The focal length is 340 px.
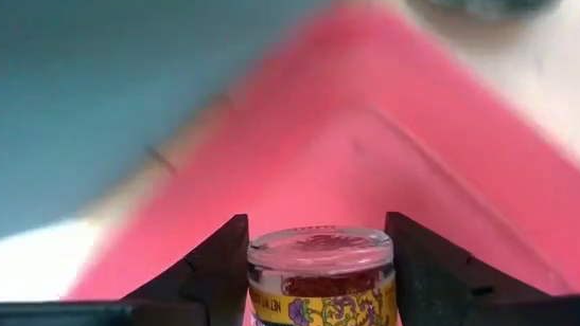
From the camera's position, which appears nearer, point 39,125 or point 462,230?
point 462,230

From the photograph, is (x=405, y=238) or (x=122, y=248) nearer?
(x=405, y=238)

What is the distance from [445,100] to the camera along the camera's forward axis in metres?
0.138

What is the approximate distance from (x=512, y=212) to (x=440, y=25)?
0.078 metres

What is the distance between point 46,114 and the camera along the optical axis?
0.180m

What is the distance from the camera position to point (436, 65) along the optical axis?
0.139 metres

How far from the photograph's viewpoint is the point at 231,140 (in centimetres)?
15.6

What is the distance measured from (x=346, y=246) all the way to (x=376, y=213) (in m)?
0.058

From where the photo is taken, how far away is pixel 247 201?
0.505ft

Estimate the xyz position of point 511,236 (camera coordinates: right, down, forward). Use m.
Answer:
(0.084, 0.028, 0.130)

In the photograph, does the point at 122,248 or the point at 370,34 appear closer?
the point at 370,34

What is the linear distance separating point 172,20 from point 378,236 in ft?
0.460

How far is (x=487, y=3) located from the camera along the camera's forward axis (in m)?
0.119

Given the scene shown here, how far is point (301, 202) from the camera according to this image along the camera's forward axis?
0.149 m

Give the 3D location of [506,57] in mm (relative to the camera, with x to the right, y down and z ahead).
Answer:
(84, -41, 134)

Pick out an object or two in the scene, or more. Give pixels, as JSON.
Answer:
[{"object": "small glass jar", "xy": [323, 286]}]

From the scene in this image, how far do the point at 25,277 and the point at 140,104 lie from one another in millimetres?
117

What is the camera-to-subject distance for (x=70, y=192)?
0.175 meters
